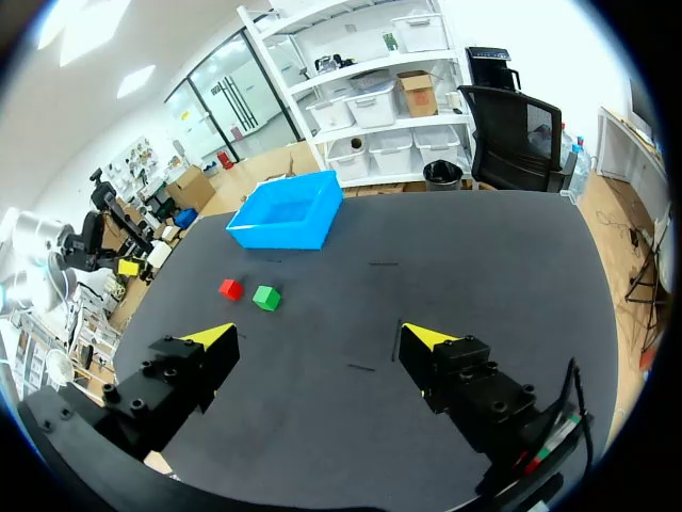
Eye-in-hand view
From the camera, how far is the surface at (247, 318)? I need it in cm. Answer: 37
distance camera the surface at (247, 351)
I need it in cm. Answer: 32
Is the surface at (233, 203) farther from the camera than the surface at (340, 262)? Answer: yes
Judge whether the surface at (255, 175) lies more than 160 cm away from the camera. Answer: yes
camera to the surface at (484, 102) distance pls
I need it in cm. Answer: 59
